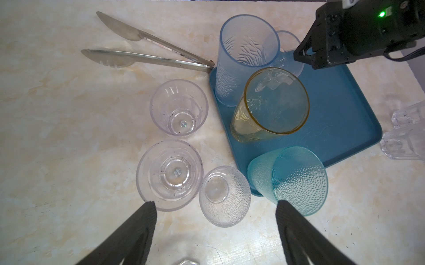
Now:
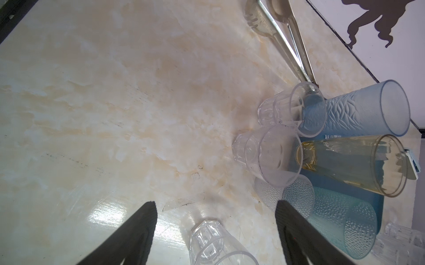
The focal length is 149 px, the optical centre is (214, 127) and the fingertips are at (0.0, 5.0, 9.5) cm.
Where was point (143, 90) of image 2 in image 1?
[42, 202]
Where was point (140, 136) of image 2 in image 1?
[60, 244]
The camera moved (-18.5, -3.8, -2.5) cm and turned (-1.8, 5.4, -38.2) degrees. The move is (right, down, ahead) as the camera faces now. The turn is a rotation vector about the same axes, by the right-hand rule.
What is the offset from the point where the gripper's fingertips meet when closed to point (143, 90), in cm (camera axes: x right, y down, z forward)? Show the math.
Same point in image 1: (42, 202)
Lens distortion: small
With the camera's turn undone = (42, 202) rotated by (1.8, -5.4, 38.2) degrees = (-4, 64)
Shift in x = -4 - 143 = -147 px
Pixels from centre = -4 - 214 = -218 px
Depth = (focal length * move right - pixels from centre * move ahead) / shift = (149 * (-18.5) - (-218) * (-2.5)) / (-147) = (-2756.5 - 545) / (-147) = -3301.5 / (-147) = 22.5 cm
Right of the camera ≈ -10.6 cm
Down from the camera ≈ -5.2 cm
Offset = (right, down, depth) - fingertips = (-10.6, -5.2, 22.5) - (0.0, 5.0, 9.5) = (-10.6, -10.2, 13.0) cm
If I closed now, would that point be between the fingertips? no
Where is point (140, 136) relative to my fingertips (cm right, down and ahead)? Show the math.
Same point in image 1: (60, 244)
Lens distortion: small
With the camera's turn undone = (60, 244) rotated by (1.8, -5.4, 38.2) degrees = (-15, 114)
Shift in x = -15 - 140 = -155 px
Pixels from centre = -15 - 214 = -229 px
Depth = (focal length * move right - pixels from centre * move ahead) / shift = (149 * (-18.5) - (-229) * (-2.5)) / (-155) = (-2756.5 - 572.5) / (-155) = -3329 / (-155) = 21.5 cm
Right of the camera = (x - centre x) * depth / focal length = (140 - 214) * 21.5 / 149 = -10.7 cm
Down from the camera = (y - centre y) * depth / focal length = (136 - 127) * 21.5 / 149 = 1.3 cm
Offset = (right, down, depth) - fingertips = (-10.7, 1.3, 21.5) - (0.0, 5.0, 9.5) = (-10.7, -3.7, 12.0) cm
If I closed now, would that point be between the fingertips? no
